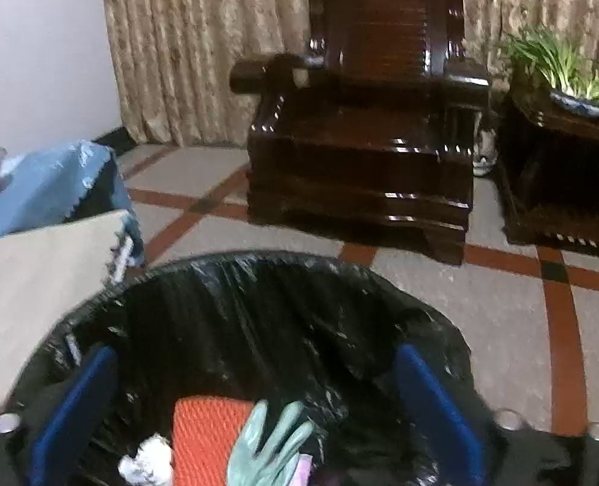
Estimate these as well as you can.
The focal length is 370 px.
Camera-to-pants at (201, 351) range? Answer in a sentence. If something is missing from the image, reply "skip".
skip
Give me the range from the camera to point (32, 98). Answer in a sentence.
I'd say 1.69 meters.
